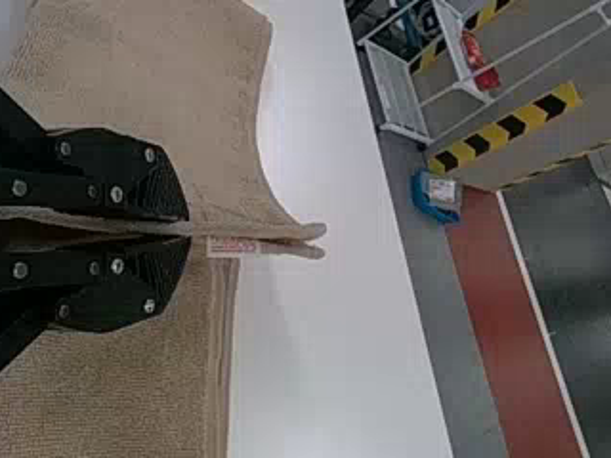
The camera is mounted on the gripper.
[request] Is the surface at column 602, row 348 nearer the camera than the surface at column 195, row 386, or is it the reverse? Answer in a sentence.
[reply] Between the surface at column 602, row 348 and the surface at column 195, row 386, the one more in the foreground is the surface at column 195, row 386.
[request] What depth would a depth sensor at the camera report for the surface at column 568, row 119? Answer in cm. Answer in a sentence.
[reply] The depth at the surface at column 568, row 119 is 194.9 cm.
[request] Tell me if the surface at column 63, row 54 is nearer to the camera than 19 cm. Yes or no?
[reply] no
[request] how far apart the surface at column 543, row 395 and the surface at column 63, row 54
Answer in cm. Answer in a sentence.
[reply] The distance separating the surface at column 543, row 395 and the surface at column 63, row 54 is roughly 274.2 cm.
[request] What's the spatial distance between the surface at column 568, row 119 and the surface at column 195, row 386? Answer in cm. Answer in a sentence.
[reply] Going straight from the surface at column 568, row 119 to the surface at column 195, row 386 covers 225.3 cm.
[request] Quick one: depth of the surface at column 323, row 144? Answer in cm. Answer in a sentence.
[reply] The image puts the surface at column 323, row 144 at a depth of 46.0 cm.
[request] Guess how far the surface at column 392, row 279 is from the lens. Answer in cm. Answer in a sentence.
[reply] The surface at column 392, row 279 has a depth from the camera of 45.0 cm.
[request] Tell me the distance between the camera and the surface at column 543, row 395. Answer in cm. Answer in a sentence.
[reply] From the viewpoint of this photo, the surface at column 543, row 395 is 229.4 cm away.
